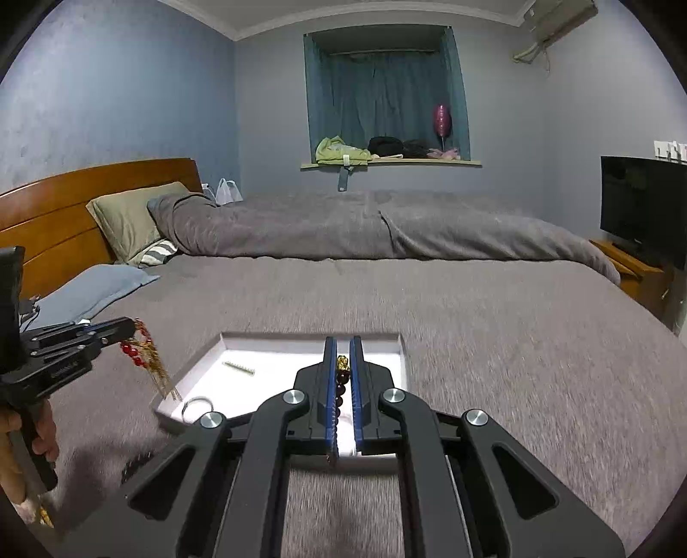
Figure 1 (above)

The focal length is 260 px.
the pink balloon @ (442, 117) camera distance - 217cm.
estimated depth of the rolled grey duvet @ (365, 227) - 80cm.
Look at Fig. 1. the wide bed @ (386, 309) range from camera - 49cm.
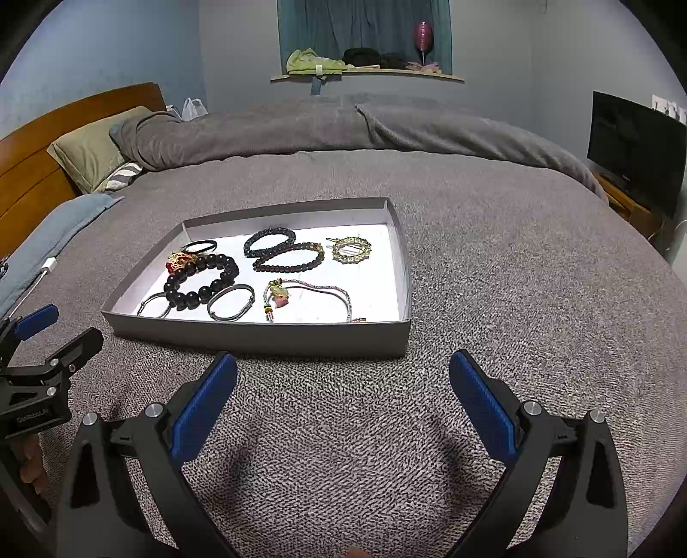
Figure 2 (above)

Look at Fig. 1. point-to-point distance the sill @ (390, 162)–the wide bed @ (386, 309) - 197cm.
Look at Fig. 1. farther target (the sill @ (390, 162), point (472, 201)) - The sill @ (390, 162).
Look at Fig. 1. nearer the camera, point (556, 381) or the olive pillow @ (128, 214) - Point (556, 381).
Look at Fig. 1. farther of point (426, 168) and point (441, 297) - Point (426, 168).
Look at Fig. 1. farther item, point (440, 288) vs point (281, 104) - Point (281, 104).
